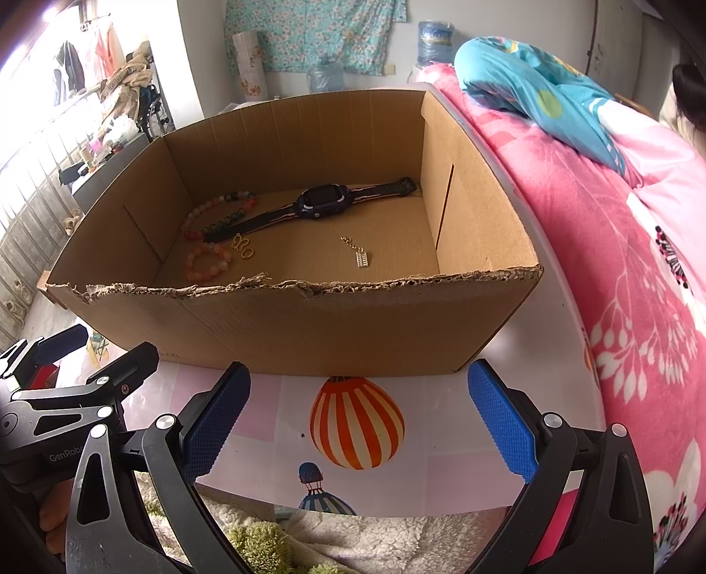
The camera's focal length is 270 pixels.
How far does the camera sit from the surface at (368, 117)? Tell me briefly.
Maybe 22.8 cm.

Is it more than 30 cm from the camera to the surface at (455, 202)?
no

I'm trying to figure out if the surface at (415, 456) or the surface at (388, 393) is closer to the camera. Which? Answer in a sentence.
That's the surface at (415, 456).

